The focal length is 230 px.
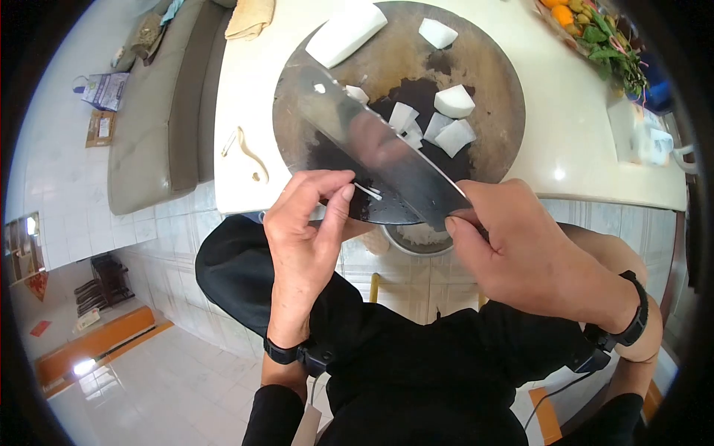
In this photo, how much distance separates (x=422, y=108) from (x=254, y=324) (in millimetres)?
362

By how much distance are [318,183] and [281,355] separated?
0.207 m

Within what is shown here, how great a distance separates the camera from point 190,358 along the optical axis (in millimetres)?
1056

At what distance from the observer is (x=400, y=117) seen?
0.211m

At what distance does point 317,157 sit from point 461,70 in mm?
199

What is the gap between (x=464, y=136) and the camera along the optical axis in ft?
0.642

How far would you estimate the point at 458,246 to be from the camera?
0.448ft

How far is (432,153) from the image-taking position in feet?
0.699

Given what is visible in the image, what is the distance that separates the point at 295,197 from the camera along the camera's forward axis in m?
0.173

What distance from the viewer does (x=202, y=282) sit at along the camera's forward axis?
28.2cm

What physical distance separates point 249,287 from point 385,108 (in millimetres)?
278

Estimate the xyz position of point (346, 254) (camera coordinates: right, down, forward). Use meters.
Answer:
(-0.031, 0.068, 0.800)

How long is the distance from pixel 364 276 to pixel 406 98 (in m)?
0.656

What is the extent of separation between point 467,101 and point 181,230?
1506 millimetres

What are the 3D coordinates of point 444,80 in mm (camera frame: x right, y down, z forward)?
(98, -170, 195)

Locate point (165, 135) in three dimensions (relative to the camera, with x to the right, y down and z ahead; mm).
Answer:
(-616, -324, 494)

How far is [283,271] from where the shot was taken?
0.188m

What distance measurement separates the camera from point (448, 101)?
0.170m
